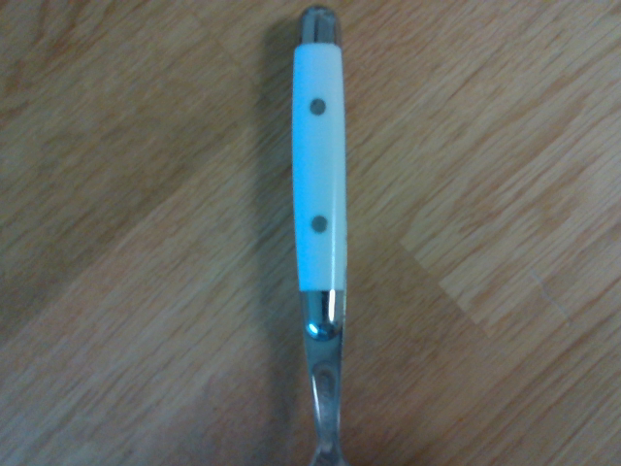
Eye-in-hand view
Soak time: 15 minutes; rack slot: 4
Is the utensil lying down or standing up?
The utensil is lying flat on the wooden surface.
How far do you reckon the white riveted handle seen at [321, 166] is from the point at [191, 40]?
About 6.4 centimeters.
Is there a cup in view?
No, there's no cup.
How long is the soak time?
The soak time is 15 minutes.
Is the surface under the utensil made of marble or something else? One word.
Wood
